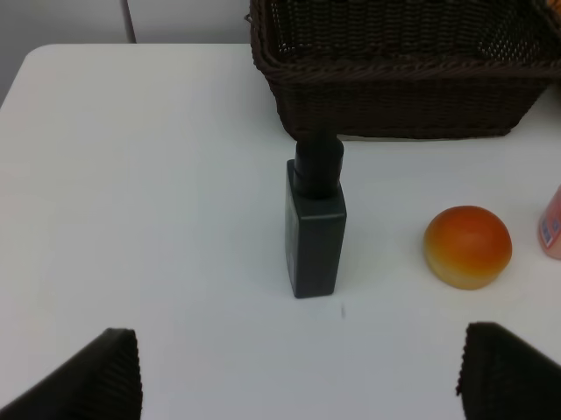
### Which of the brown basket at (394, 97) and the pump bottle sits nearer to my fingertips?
Should be the pump bottle.

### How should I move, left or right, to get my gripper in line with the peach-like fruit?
From what I can see, right.

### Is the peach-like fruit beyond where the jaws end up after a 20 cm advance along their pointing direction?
yes

